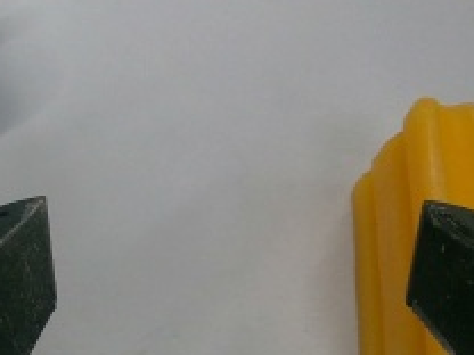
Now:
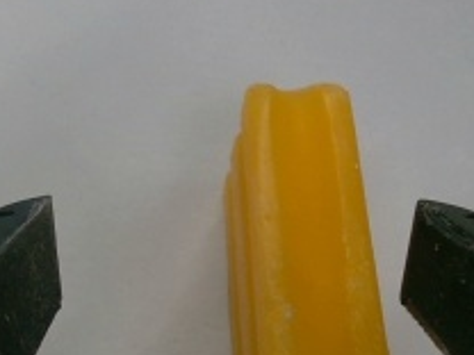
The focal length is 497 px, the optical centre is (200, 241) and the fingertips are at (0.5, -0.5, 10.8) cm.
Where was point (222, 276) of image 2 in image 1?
[349, 255]
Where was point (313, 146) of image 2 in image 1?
[466, 146]
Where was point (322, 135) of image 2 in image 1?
[472, 139]
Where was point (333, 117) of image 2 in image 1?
out of view
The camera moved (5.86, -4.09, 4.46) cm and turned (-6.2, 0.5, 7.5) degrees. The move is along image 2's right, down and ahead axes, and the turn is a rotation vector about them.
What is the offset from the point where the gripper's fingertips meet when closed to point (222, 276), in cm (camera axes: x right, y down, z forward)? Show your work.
Match in image 1: (349, 255)
Lens distortion: small
Without the rotation = (349, 255) rotated by (6.2, -0.5, -7.5) degrees = (342, 182)
Disparity in x = 342 − 222 = 120 px
Pixels from centre = 342 − 200 = 142 px
Depth = (focal length × move right − pixels from centre × move ahead) / disparity = (497 × 5.86 − 142 × 4.46) / 120 = (2912.42 − 633.32) / 120 = 2279.1 / 120 = 19.0 cm
Right of the camera = (x − centre x) × depth / focal length = (222 − 200) × 19.0 / 497 = 0.8 cm
Down from the camera = (y − centre y) × depth / focal length = (276 − 241) × 19.0 / 497 = 1.3 cm
From the fingertips = (right, down, depth) − fingertips = (0.8, 1.3, 19.0) − (0.5, -0.5, 10.8) = (0.3, 1.8, 8.2) cm
Between the fingers? no
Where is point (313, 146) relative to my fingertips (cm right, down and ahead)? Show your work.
Match in image 1: (466, 146)
Lens distortion: small
Without the rotation = (466, 146) rotated by (6.2, -0.5, -7.5) degrees = (450, 55)
Disparity in x = 450 − 313 = 137 px
Pixels from centre = 450 − 200 = 250 px
Depth = (focal length × move right − pixels from centre × move ahead) / disparity = (497 × 5.86 − 250 × 4.46) / 137 = (2912.42 − 1115) / 137 = 1797.42 / 137 = 13.1 cm
Right of the camera = (x − centre x) × depth / focal length = (313 − 200) × 13.1 / 497 = 3.0 cm
Down from the camera = (y − centre y) × depth / focal length = (146 − 241) × 13.1 / 497 = -2.5 cm
From the fingertips = (right, down, depth) − fingertips = (3.0, -2.5, 13.1) − (0.5, -0.5, 10.8) = (2.5, -2.0, 2.3) cm
Between the fingers? no
